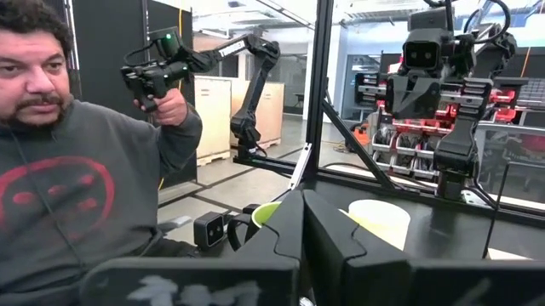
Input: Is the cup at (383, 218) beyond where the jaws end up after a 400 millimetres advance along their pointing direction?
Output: nope
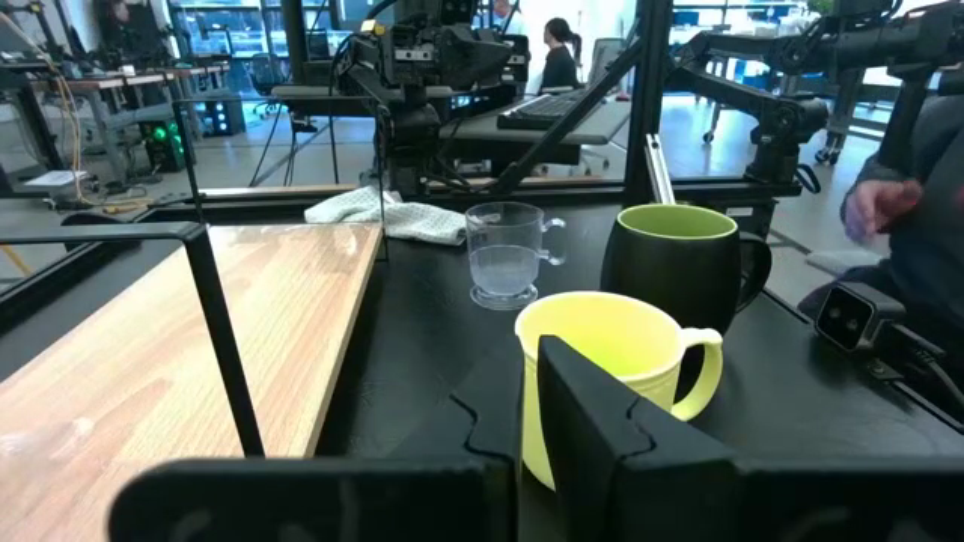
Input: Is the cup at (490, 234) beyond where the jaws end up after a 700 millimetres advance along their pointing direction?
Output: nope
